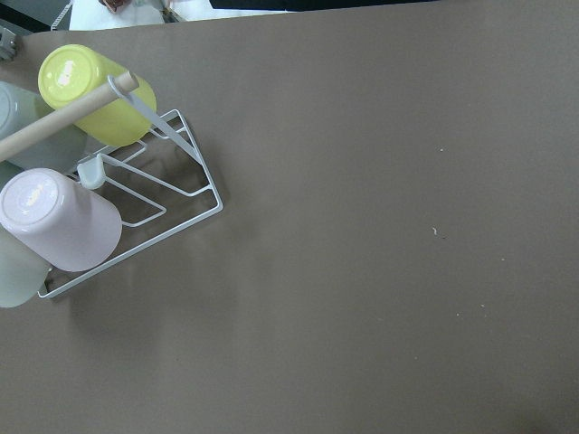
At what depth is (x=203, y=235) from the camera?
1.514 feet

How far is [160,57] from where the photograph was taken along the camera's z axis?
0.511m

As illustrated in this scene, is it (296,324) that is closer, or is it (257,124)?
(296,324)

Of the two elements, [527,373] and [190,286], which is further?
[190,286]

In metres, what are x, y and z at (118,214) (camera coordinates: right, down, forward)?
(-0.162, -0.004, 0.396)

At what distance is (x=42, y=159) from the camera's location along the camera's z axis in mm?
384

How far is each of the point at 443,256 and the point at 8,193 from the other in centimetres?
38.7

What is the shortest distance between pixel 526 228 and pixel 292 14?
348 millimetres

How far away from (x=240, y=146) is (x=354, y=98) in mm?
138

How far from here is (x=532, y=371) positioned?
388 mm

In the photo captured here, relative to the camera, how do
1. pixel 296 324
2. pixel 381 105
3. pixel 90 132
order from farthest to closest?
pixel 381 105, pixel 296 324, pixel 90 132

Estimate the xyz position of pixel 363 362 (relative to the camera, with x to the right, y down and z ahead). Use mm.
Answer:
(72, 140, 412)

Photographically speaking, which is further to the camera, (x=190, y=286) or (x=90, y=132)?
(x=190, y=286)

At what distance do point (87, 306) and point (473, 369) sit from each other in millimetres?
406

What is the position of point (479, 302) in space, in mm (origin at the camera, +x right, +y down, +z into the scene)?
(182, 80, 406)

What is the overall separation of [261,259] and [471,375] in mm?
232

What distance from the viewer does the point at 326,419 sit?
0.407 meters

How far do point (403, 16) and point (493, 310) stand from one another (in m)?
0.331

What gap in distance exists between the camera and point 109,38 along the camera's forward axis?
0.526m

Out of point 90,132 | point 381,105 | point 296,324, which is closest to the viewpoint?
point 90,132

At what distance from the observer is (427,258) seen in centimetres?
42.1

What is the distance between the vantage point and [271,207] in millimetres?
455

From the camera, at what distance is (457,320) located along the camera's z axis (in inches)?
15.99
